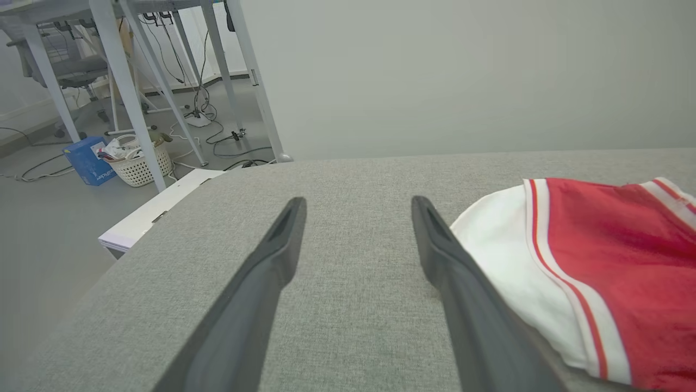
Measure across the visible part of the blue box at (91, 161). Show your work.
Actual span ≈ 20.7 cm
Opposite edges: (81, 140), (101, 183)
Span in pixels = sqrt((101 - 81)^2 + (183 - 140)^2) = 47 px
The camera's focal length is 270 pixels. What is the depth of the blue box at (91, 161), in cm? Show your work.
Depth = focal length * actual span / span in pixels = 270 * 20.7 / 47 = 118.9 cm
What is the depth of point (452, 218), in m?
0.247
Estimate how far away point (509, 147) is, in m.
0.554
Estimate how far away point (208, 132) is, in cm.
162.4
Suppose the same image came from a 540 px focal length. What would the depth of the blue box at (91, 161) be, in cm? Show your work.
Depth = focal length * actual span / span in pixels = 540 * 20.7 / 47 = 237.8 cm
